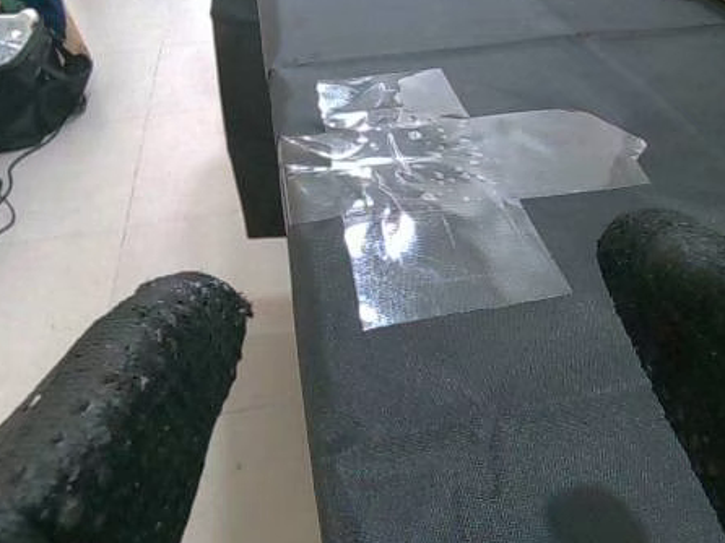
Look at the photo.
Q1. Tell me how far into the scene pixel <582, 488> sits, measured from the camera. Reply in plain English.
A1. In camera coordinates, pixel <582, 488> has a depth of 13.8 centimeters.

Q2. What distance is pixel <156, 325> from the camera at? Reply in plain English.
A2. Seen from the camera, pixel <156, 325> lies at a depth of 8.1 centimeters.

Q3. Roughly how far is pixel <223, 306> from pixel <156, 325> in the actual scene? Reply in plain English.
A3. A straight line from pixel <223, 306> to pixel <156, 325> would be 1.8 centimeters long.

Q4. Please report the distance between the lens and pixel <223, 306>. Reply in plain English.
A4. Seen from the camera, pixel <223, 306> lies at a depth of 9.9 centimeters.

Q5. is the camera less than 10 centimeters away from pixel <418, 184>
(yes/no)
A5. No.

